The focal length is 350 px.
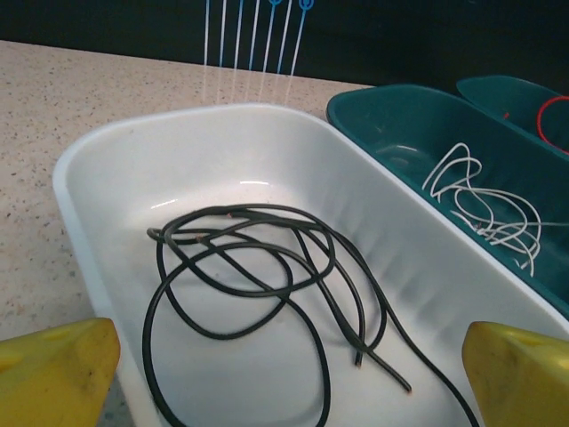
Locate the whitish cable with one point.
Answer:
(484, 209)

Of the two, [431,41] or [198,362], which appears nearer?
[198,362]

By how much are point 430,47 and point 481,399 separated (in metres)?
0.482

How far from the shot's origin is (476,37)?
46.1cm

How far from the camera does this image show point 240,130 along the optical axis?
229mm

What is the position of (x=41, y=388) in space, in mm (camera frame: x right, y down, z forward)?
(-48, 34, 67)

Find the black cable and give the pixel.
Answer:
(258, 285)

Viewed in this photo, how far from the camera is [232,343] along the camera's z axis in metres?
0.176

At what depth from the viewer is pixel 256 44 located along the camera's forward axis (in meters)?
0.419

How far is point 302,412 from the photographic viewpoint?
159 millimetres

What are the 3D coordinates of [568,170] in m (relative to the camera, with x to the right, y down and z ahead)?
(0.219, -0.033, 0.264)

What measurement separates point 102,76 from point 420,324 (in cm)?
36.9

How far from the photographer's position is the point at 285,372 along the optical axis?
171mm

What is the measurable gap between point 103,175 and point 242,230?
0.090 m

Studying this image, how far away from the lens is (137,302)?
179mm

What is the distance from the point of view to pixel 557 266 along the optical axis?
26.6cm

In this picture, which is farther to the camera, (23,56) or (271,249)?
(23,56)

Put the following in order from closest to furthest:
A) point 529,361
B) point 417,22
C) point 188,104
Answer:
point 529,361
point 188,104
point 417,22

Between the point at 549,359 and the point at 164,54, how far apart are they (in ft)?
1.473
